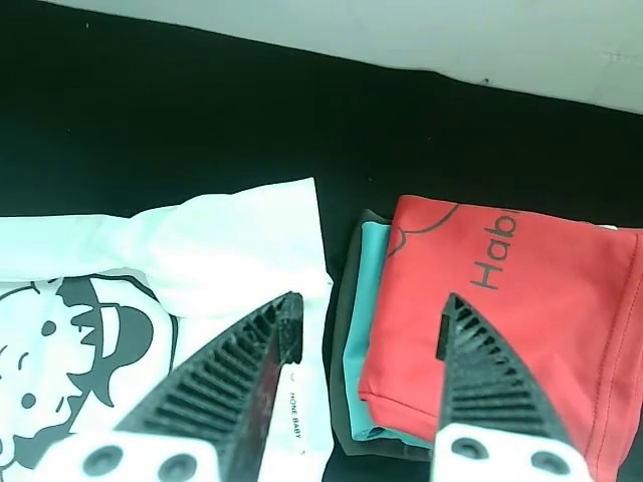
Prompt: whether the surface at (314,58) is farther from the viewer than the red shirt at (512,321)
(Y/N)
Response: Y

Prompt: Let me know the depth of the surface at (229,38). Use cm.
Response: 38.7 cm

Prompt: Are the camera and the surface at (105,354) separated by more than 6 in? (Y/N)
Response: Y

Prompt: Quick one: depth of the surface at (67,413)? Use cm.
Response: 28.4 cm

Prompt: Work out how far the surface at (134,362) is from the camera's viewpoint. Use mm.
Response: 298 mm

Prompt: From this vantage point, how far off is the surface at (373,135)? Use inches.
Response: 14.4 in

